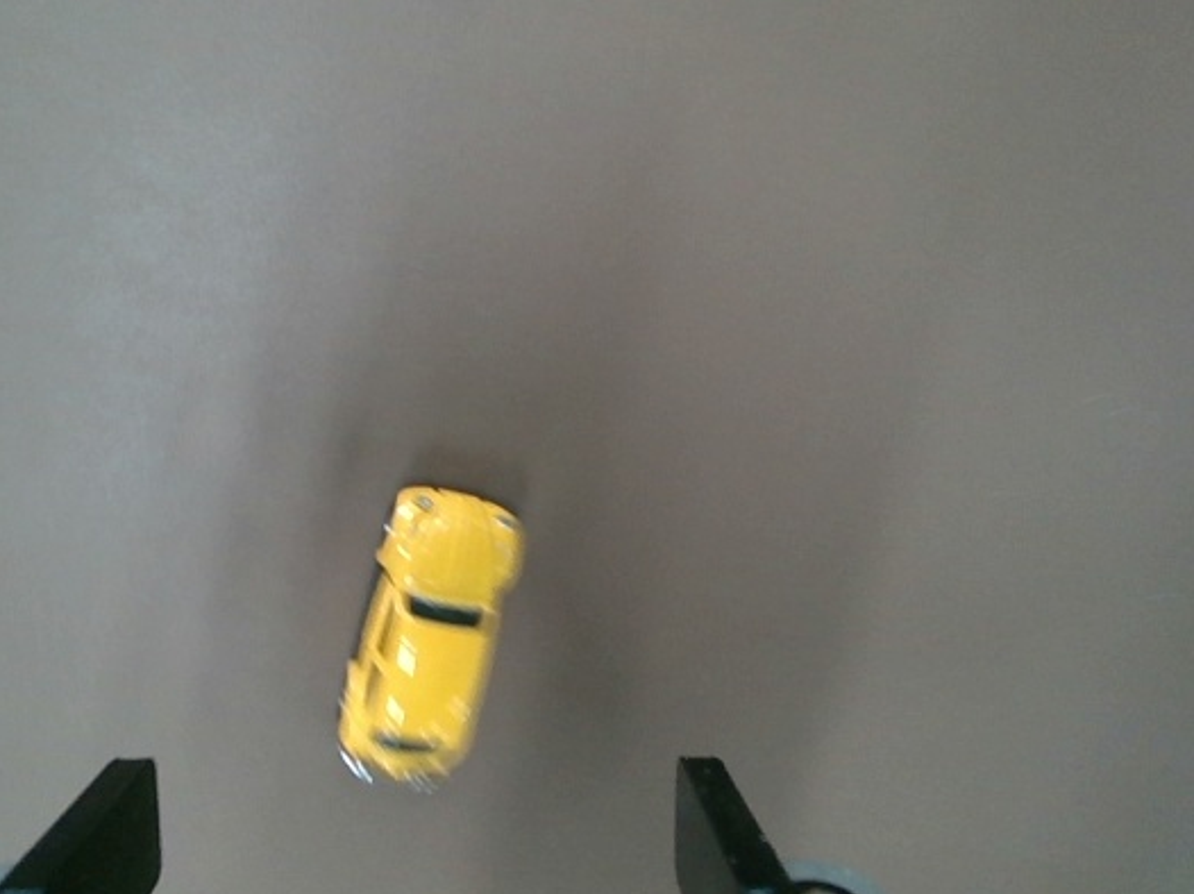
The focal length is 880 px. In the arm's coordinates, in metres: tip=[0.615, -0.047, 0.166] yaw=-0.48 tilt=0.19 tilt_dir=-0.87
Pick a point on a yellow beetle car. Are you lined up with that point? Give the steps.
Yellow beetle car: at (450, 557)
Spot straight below the gripper: (370, 545)
Offset right in the picture ≈ 0.025 m
Offset up in the picture ≈ 0.003 m
Picture right, in the arm's axes = (cos(yaw), sin(yaw)) = (cos(-0.48), sin(-0.48)) = (0.887, -0.462)
Picture up, in the arm's axes = (-sin(yaw), cos(yaw)) = (0.462, 0.887)
Move = offset right × picture right + offset up × picture up = 0.025 × (0.887, -0.462) + 0.003 × (0.462, 0.887) = (0.024, -0.009) m
Target = tip + move = (0.615, -0.047) + (0.024, -0.009) = (0.639, -0.056) m
Distance to move = √(0.024² + (-0.009)²) = 0.026 m
Lined up (within 0.02 m)? 0.026 ≥ 0.02, so no
